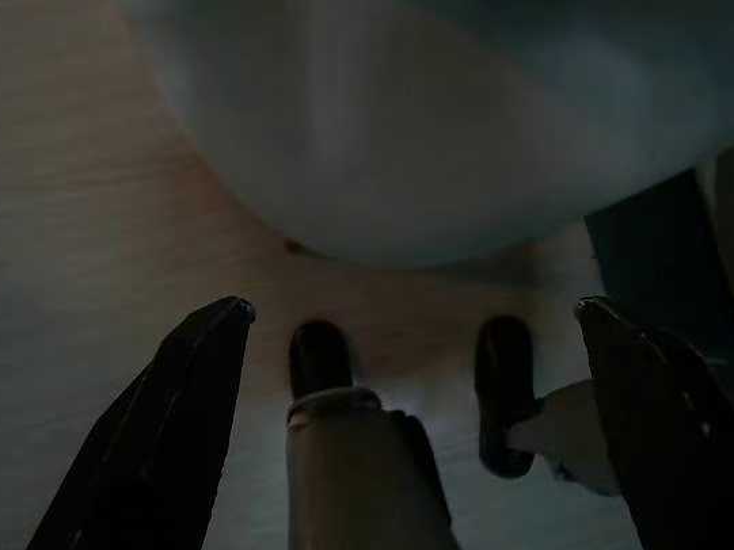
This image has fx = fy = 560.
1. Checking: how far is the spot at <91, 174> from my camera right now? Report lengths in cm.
59.6 cm.
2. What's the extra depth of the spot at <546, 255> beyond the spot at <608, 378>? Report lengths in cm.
54.3 cm.
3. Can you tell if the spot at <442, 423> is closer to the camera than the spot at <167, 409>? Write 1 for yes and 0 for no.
0
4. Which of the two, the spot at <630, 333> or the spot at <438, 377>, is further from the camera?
The spot at <438, 377>.
